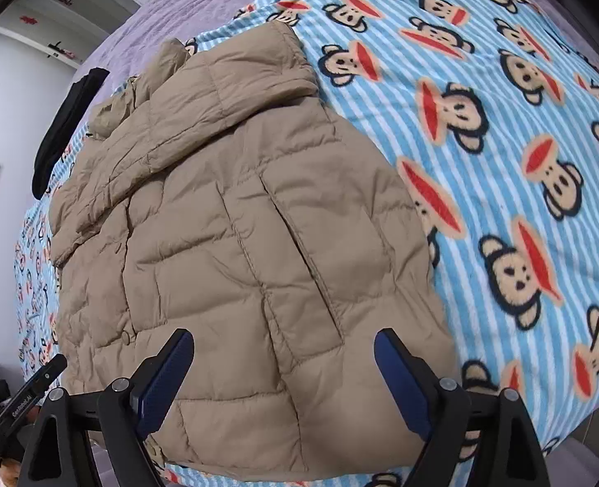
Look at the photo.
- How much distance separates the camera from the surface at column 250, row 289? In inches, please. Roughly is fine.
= 7
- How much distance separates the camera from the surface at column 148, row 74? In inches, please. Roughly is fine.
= 11
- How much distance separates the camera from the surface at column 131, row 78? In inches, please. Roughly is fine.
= 16
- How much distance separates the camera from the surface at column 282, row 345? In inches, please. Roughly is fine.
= 6
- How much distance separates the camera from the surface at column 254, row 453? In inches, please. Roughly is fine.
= 5
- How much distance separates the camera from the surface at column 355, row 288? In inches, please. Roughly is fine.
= 6
